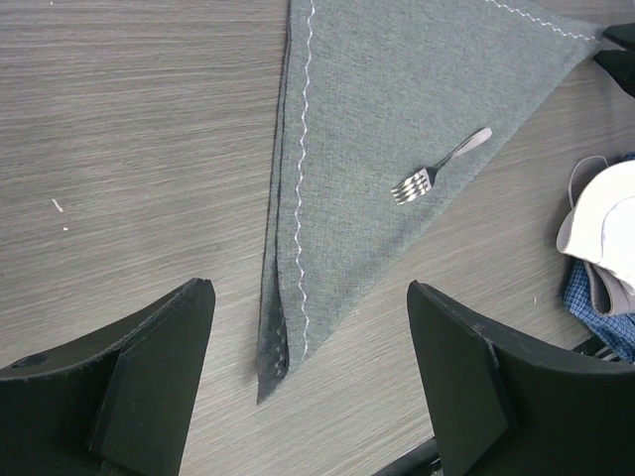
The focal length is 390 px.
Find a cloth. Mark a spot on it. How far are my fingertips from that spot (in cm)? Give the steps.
Where the fingertips would meet: pixel (309, 288), depth ≈ 14.9 cm
Cloth: pixel (389, 81), depth ≈ 40.9 cm
Forward = object depth - fingertip depth = 40.9 - 14.9 = 26.0 cm
Right of the fingertips ≈ 7.8 cm
Down from the fingertips ≈ -18.5 cm
Distance = √(forward² + right² + down²) = √(26.0² + 7.8² + (-18.5)²) = 32.8 cm
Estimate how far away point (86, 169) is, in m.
0.290
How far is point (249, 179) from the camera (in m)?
0.346
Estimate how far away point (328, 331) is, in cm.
36.0
